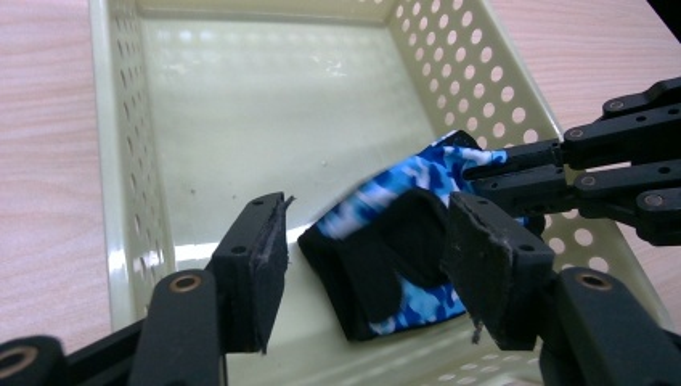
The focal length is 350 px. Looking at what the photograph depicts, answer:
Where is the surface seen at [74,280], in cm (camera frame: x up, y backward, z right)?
(-4.0, -16.0, -12.3)

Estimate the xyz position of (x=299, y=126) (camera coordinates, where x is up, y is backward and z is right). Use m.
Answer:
(0.045, -0.232, -0.027)

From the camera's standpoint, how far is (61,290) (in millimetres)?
157

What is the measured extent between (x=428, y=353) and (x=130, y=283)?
0.531 ft

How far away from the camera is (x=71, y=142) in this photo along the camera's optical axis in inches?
7.21

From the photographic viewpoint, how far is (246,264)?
71mm

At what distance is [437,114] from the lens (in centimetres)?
26.0

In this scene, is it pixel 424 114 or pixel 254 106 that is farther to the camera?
pixel 424 114

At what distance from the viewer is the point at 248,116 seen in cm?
22.3

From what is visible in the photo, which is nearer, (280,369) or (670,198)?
(670,198)

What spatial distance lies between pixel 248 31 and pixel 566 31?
1.199 ft

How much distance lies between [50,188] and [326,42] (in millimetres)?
202

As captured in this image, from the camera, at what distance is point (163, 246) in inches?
6.46

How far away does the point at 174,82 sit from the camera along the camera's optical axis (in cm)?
21.6

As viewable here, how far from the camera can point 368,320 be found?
0.166 metres

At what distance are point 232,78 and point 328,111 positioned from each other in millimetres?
68

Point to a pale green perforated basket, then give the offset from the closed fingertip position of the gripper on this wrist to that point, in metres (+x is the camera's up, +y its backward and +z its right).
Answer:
(121, 160), offset (0.019, -0.003, -0.083)

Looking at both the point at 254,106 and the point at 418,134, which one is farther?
the point at 418,134
